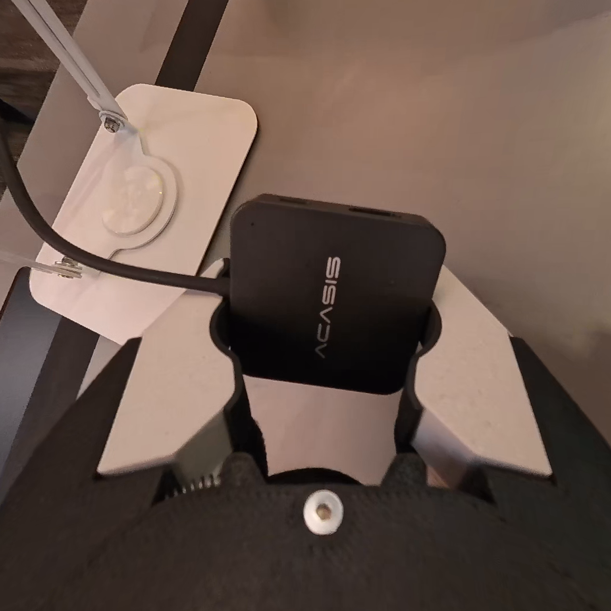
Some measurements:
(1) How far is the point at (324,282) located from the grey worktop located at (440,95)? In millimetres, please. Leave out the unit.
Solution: 221
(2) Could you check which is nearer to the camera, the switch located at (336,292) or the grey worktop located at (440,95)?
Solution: switch
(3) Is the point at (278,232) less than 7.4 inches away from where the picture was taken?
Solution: Yes
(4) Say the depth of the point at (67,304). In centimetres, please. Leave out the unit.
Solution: 29.2
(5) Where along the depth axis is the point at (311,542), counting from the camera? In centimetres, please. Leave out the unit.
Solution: 4.8
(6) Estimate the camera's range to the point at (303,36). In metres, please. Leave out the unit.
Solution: 0.266
